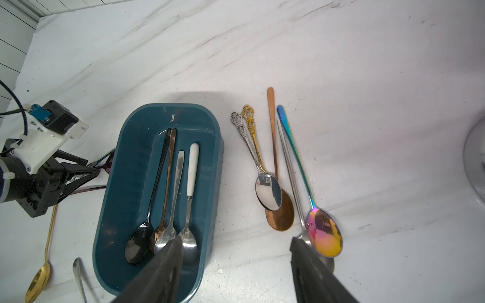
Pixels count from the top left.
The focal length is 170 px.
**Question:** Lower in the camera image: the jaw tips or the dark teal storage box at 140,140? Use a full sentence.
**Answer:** The jaw tips are lower in the camera image.

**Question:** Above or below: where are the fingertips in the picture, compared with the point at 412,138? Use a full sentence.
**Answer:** In the picture, the fingertips are below the point at 412,138.

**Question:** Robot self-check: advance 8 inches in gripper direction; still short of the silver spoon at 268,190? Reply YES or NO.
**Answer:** NO

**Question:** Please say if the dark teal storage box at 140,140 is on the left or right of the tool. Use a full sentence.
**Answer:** Relative to the end effector, the dark teal storage box falls on the left.

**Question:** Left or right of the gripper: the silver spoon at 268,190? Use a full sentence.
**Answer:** The silver spoon at 268,190 is positioned to the gripper's right.

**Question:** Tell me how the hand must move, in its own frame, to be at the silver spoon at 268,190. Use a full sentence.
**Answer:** In the gripper frame, the offset from the fingertips to the silver spoon at 268,190 is 1.8 inches to the right, 2.5 inches down and 5.1 inches forward.

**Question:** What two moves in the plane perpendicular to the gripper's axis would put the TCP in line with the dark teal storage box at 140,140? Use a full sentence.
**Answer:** To center the dark teal storage box at 140,140 on the tool axis, the gripper moves 6.6 inches to the left and 1.1 inches down.

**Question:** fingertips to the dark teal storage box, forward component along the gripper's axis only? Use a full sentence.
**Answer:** The fingertips would draw even with the dark teal storage box after a forward move of 8.1 inches.

